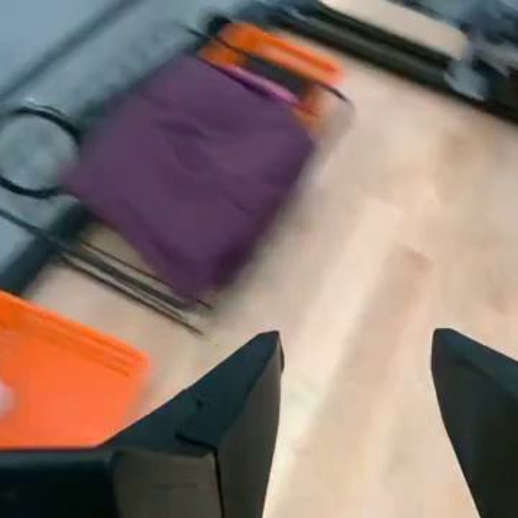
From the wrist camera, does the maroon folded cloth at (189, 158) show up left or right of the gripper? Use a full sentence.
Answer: With respect to the fingers, the maroon folded cloth at (189, 158) is located on the left.
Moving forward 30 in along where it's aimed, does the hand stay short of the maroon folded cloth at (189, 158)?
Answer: nope
